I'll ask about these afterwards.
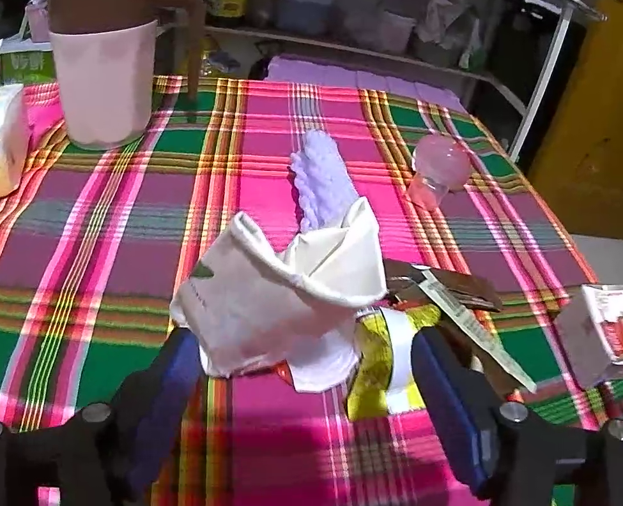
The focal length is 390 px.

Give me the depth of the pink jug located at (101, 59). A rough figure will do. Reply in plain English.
211 mm from the camera.
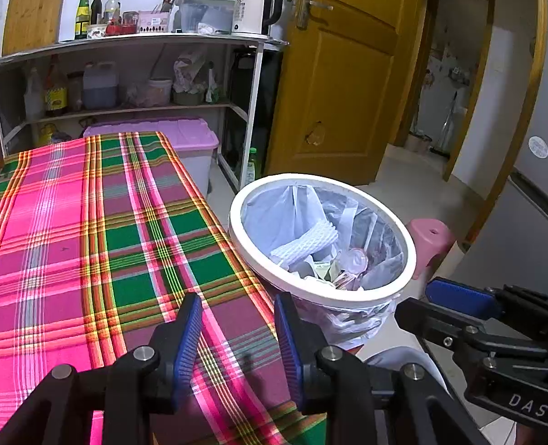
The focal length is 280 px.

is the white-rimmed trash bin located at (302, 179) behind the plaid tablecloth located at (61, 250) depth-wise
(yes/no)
Yes.
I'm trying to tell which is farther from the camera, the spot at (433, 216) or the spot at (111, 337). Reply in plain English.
Looks like the spot at (433, 216).
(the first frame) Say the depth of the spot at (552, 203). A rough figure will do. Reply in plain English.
Somewhere near 1089 mm.
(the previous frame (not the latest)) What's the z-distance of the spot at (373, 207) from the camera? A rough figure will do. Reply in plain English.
261 mm or so.
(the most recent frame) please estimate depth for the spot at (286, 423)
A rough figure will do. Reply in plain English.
It's roughly 154 mm from the lens.
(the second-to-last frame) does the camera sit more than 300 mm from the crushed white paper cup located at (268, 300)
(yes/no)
No.
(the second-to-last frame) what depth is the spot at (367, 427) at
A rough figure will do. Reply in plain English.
Depth: 154 mm.
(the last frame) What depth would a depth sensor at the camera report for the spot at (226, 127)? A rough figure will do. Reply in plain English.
1368 mm.
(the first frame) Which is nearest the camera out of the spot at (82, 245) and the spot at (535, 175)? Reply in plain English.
The spot at (82, 245).
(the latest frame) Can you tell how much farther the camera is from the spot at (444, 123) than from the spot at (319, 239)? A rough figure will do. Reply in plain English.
2540 mm more distance.
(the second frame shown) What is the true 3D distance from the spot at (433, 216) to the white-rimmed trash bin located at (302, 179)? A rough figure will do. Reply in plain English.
roughly 1526 mm
